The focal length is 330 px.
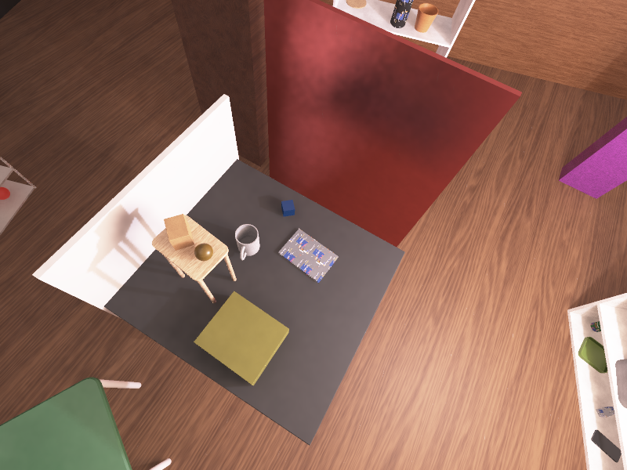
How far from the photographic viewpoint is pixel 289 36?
1091 mm

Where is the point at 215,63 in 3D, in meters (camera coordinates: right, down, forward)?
(-0.507, -0.886, 1.701)

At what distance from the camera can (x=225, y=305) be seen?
3.391 ft

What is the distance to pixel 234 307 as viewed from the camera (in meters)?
1.03

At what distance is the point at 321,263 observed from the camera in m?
1.20

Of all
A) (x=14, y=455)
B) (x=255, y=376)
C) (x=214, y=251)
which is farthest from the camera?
(x=14, y=455)

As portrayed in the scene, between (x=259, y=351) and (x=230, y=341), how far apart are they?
0.293 ft

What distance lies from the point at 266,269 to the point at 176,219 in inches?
15.95

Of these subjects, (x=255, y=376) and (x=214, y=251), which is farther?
(x=255, y=376)

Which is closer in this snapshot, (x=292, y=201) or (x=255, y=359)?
(x=255, y=359)

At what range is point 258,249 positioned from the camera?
47.19 inches

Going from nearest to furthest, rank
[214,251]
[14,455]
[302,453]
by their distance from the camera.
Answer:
[214,251] → [14,455] → [302,453]

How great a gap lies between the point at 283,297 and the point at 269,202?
384mm

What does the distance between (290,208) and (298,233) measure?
0.10 meters

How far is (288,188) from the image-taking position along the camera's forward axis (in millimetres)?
1336

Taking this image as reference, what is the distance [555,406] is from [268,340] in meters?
1.77

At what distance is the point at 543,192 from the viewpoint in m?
2.44

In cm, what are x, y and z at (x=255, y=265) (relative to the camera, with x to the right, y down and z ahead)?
(-20.9, 10.8, 118.2)

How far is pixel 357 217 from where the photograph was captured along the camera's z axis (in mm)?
1737

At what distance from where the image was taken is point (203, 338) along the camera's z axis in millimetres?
987

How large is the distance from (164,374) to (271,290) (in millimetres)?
962

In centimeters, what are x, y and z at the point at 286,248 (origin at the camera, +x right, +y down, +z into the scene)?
(-9.9, 5.0, 121.2)

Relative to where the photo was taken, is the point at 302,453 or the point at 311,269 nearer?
the point at 311,269
